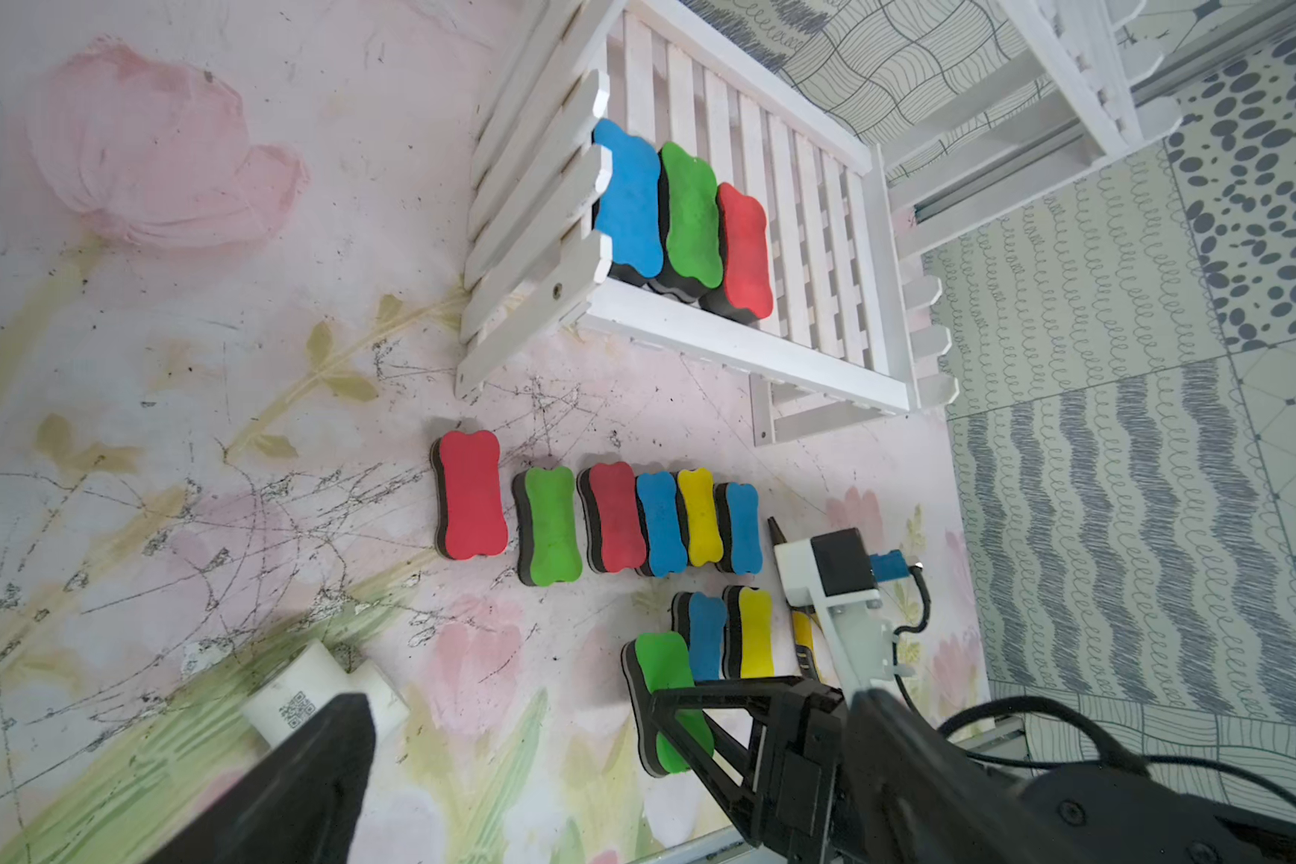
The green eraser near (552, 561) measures 1.4 in across.
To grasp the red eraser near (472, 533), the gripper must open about 1.4 in.
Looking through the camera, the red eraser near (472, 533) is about 11.6 in away.
